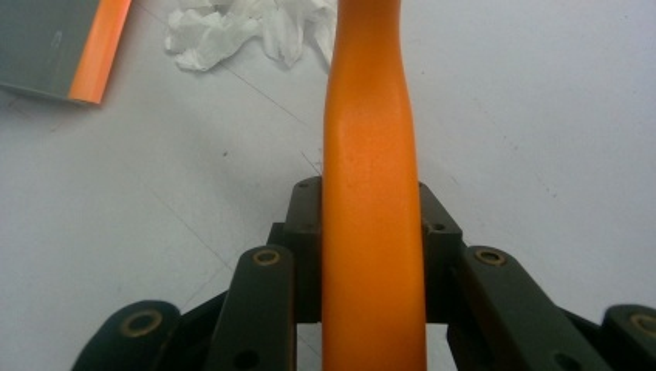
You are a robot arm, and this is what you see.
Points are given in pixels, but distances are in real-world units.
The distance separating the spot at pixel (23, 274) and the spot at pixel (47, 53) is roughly 0.16 m.
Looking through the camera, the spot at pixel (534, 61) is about 0.23 m away.
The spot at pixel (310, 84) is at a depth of 0.23 m.
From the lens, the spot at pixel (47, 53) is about 0.24 m away.
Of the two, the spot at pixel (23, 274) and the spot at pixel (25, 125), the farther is the spot at pixel (25, 125).
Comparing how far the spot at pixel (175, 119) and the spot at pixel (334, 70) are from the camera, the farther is the spot at pixel (175, 119).
